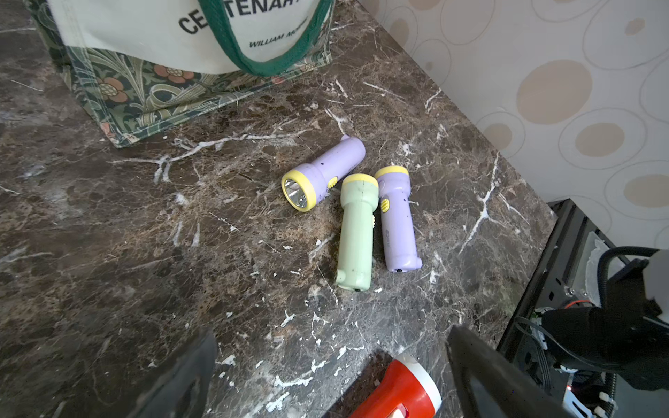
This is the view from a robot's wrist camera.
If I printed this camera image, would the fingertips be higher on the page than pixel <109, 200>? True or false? False
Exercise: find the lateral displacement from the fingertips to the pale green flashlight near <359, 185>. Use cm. Right: 3.2 cm
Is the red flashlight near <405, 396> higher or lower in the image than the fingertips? Lower
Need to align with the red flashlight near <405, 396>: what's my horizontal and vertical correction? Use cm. Right: 6.1 cm; down: 12.9 cm
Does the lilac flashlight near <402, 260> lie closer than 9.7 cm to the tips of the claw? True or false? False
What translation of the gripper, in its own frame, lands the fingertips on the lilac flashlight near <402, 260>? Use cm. Right: 7.9 cm; down: 7.6 cm; forward: 14.5 cm
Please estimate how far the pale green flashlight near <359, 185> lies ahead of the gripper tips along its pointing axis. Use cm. 18.7 cm
